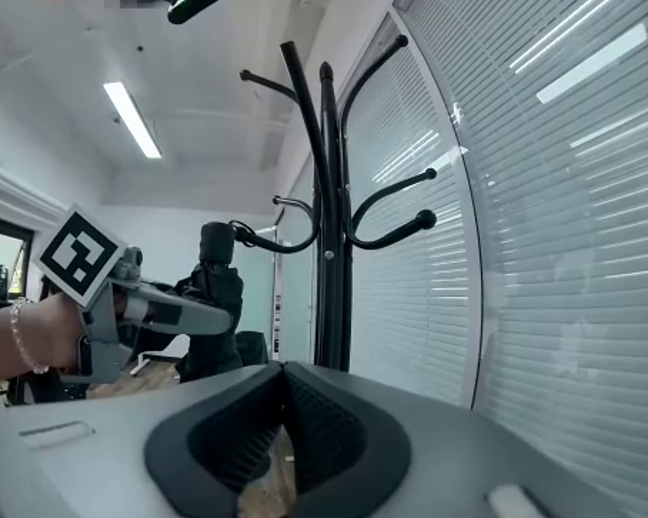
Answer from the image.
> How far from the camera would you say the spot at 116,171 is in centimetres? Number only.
281.6
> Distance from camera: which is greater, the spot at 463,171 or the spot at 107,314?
spot at 463,171
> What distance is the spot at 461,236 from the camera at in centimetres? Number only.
58.1
